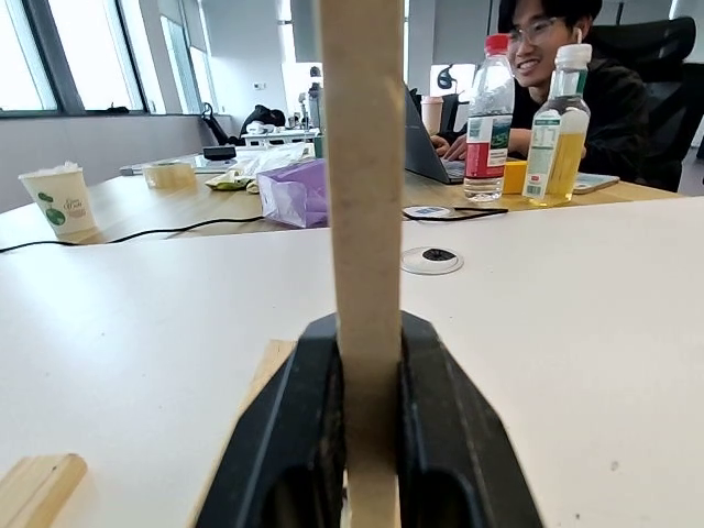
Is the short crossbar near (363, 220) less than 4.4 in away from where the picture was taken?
Yes.
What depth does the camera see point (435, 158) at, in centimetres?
Roughly 75.1 cm.
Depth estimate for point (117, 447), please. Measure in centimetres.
Roughly 18.0 cm.
